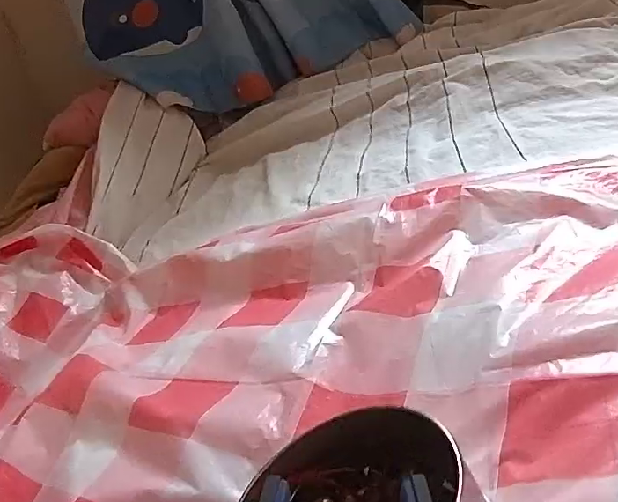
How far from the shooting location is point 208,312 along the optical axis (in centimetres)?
44.3

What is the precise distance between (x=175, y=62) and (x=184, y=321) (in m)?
0.613

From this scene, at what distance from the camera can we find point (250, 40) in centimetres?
88.6

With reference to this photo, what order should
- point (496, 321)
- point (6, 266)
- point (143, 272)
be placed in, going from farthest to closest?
point (6, 266) > point (143, 272) > point (496, 321)

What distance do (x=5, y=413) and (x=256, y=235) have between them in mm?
301

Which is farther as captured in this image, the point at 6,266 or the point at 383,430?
the point at 6,266

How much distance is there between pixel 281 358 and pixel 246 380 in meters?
0.025

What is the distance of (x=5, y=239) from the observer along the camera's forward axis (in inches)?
24.93

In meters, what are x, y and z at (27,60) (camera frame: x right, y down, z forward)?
(-0.667, -0.487, 1.132)

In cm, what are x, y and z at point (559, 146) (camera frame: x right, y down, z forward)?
(22.3, -10.4, 45.6)

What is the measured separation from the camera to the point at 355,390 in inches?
11.36

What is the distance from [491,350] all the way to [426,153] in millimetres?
327

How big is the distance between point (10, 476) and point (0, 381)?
0.204 metres

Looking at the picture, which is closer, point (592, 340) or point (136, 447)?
point (592, 340)

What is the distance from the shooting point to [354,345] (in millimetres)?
312

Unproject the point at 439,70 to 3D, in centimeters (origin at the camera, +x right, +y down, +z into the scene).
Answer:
(16.7, -24.7, 68.8)

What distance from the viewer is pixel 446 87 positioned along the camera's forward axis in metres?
0.652

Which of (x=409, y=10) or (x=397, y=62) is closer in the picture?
(x=397, y=62)

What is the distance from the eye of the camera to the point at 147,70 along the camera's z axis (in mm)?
880

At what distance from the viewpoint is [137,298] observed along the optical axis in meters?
0.522

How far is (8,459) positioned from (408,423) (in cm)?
28.9

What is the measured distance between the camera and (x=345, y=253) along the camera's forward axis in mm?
401

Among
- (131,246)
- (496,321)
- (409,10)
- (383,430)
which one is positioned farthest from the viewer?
(409,10)
